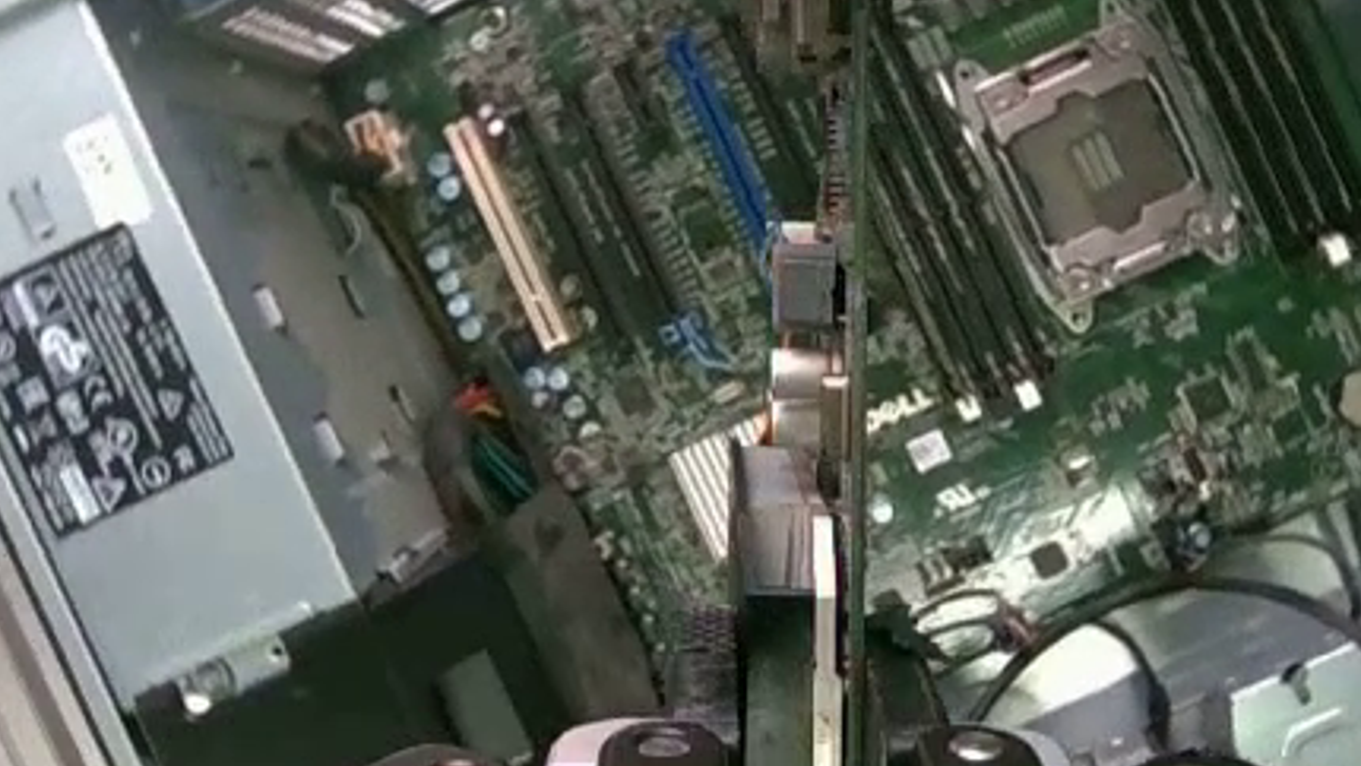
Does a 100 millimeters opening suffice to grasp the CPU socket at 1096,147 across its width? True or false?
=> True.
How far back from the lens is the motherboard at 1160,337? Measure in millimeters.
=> 437 millimeters.
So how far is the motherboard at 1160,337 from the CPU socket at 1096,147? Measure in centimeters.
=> 7.0 centimeters.
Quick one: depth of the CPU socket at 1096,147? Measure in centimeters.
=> 43.5 centimeters.
